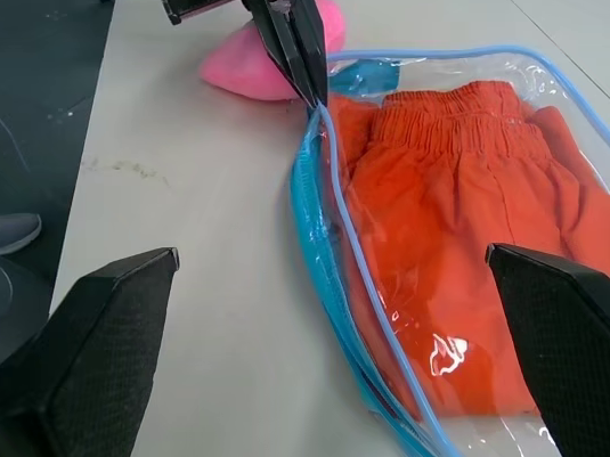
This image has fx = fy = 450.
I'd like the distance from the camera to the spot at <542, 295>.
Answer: 3.1 inches
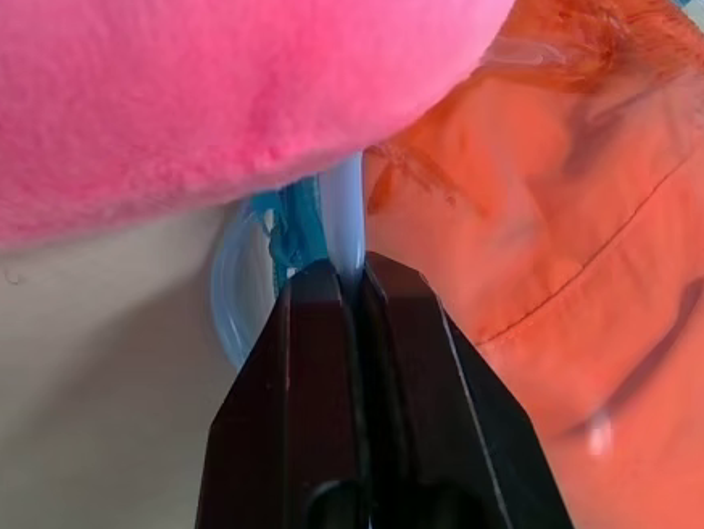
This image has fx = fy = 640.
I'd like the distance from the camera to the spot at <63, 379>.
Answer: 3.8 inches
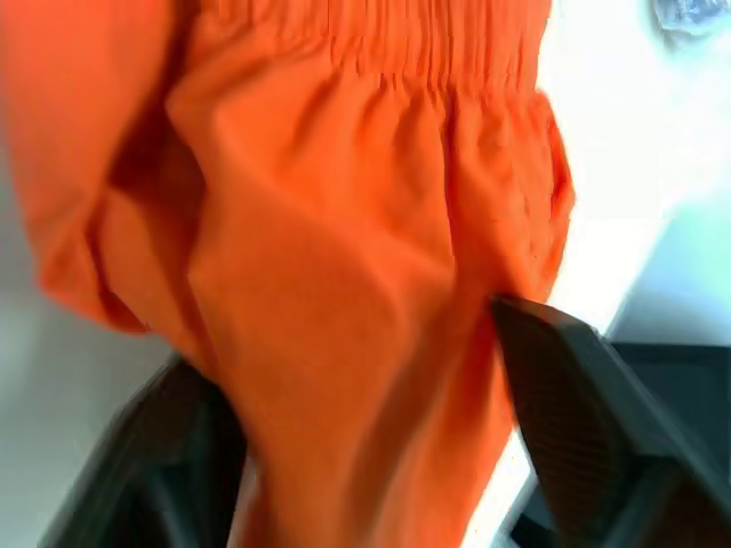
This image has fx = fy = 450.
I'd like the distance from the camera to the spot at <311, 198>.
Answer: 2.8 inches
